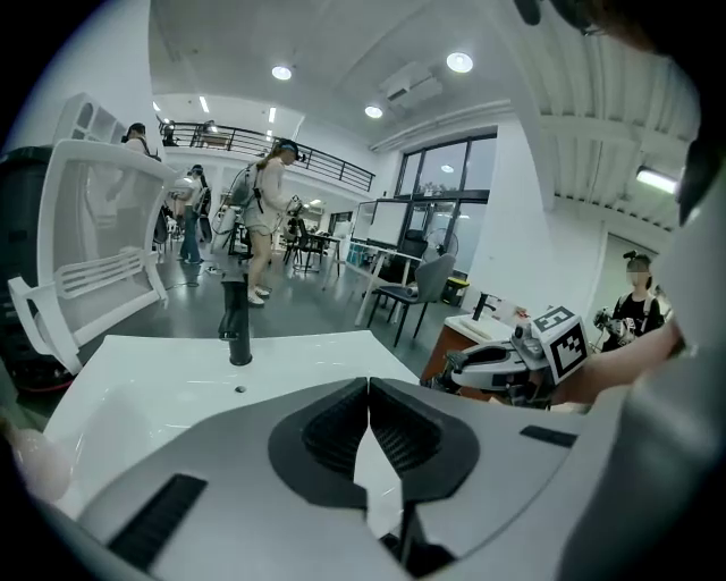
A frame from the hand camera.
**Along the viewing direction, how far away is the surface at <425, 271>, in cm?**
115.2 cm

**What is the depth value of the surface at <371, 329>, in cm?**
158.8 cm

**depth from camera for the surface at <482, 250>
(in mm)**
3120 mm

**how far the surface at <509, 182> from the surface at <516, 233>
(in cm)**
111.6 cm

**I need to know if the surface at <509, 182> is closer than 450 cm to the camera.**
Yes

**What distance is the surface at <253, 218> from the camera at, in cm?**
124.1 cm

